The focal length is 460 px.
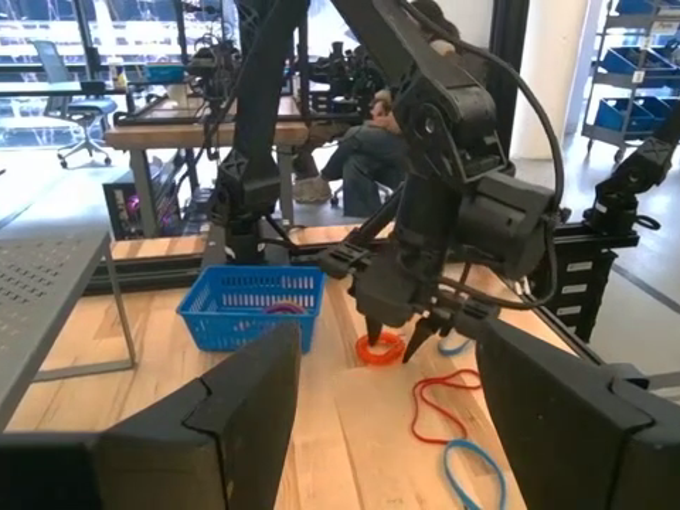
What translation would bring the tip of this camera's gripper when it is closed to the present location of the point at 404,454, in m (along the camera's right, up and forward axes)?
(0.041, -0.148, 0.275)

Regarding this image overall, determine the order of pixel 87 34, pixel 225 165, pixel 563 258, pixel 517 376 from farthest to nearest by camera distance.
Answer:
pixel 87 34, pixel 563 258, pixel 225 165, pixel 517 376

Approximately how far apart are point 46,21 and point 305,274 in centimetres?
400.0

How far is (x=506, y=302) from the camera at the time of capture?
1.518 feet

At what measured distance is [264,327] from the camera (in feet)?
1.636

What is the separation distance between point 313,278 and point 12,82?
13.511 feet

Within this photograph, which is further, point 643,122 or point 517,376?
point 643,122

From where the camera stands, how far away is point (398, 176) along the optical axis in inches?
90.71

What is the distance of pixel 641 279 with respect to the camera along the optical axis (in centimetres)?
242.1

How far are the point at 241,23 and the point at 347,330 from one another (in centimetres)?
36.2

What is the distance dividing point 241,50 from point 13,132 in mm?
4192

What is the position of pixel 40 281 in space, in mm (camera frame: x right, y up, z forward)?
(-224, -20, 347)

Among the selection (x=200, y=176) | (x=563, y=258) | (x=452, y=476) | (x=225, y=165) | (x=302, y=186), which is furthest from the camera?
(x=200, y=176)

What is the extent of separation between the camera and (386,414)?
0.425 m

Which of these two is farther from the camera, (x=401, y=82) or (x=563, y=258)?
(x=563, y=258)

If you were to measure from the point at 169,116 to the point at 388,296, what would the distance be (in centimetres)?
180.4

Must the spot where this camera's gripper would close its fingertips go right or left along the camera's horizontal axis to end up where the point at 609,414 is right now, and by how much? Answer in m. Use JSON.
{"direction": "right", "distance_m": 0.024}

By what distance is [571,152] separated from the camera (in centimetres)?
413.1

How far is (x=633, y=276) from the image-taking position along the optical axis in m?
2.453

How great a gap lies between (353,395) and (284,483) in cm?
11.4

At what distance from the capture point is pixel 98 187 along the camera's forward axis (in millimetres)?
3699

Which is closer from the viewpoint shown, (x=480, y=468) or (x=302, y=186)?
(x=480, y=468)

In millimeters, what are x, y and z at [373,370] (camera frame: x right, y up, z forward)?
(35, -122, 484)

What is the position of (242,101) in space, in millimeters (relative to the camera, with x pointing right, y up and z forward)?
(-114, 181, 546)

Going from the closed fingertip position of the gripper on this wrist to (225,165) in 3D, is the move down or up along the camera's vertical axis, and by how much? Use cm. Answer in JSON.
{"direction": "up", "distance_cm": 13.6}

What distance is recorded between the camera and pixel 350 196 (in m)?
2.448

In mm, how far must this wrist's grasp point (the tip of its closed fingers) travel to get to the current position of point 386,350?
414
